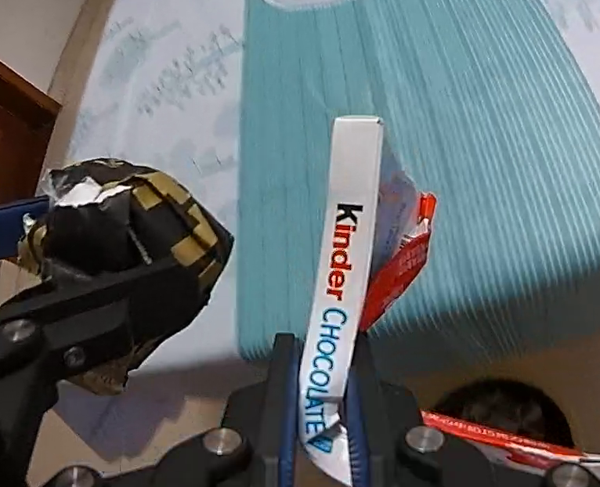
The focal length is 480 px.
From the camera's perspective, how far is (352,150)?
0.11 metres

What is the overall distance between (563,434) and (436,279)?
475 mm

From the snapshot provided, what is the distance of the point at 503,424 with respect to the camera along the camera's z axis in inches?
25.35

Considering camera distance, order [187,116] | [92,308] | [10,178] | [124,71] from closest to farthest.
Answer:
[92,308], [187,116], [124,71], [10,178]

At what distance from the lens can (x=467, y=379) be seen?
59.0 centimetres

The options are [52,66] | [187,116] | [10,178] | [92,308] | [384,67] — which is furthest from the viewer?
[52,66]

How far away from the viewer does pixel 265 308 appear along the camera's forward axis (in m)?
0.27

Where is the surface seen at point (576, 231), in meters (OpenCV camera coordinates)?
(0.129, -0.005, 0.199)

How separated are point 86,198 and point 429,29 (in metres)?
0.25

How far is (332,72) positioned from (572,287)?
0.21 metres

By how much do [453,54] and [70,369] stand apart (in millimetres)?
272

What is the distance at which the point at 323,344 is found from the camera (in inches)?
4.32

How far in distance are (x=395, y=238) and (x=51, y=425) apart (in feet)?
5.26

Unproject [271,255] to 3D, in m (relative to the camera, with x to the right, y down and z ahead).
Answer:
(-0.017, 0.007, 0.285)

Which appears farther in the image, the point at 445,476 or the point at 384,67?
the point at 384,67

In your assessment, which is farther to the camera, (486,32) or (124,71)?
(124,71)

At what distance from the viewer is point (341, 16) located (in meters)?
0.34

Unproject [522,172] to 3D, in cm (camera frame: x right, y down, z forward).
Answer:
(11.3, -3.5, 22.4)

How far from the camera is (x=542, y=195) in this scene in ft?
0.70

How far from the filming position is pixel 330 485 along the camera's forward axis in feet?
2.83

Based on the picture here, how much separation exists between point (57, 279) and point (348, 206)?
85mm

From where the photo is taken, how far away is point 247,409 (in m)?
0.09

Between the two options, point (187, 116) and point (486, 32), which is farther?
point (187, 116)
